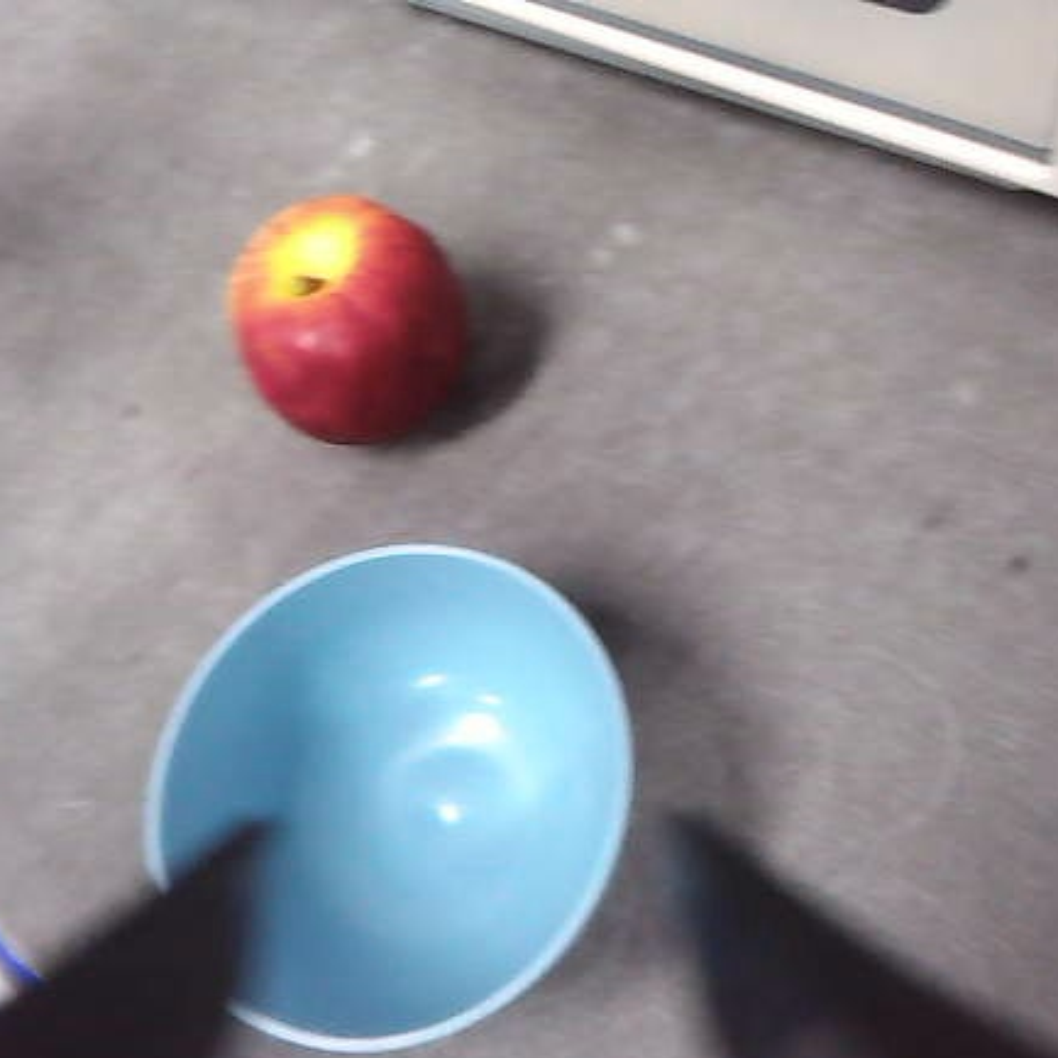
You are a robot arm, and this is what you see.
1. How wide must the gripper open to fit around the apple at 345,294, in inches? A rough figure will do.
My estimate is 3 inches.
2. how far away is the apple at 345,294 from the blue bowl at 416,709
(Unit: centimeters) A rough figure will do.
I'd say 12 centimeters.
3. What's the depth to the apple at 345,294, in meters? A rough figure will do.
Roughly 0.32 meters from the viewpoint.
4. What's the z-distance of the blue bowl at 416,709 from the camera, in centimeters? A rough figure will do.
31 centimeters, roughly.
